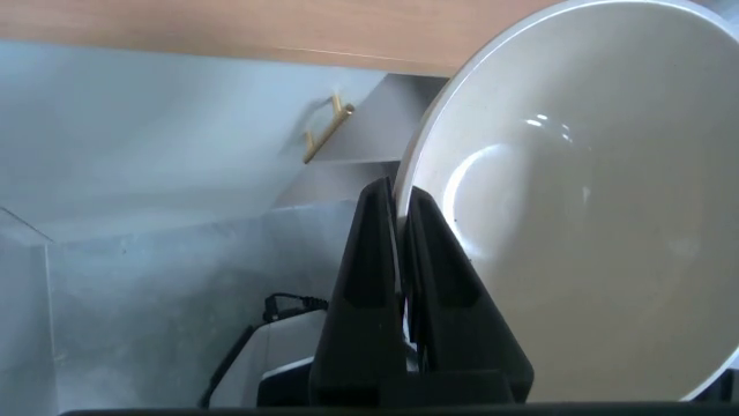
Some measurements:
the bowl at (589, 198) observed depth: 163 mm
the surface at (67, 287) observed depth: 767 mm
the surface at (203, 298) observed depth: 891 mm
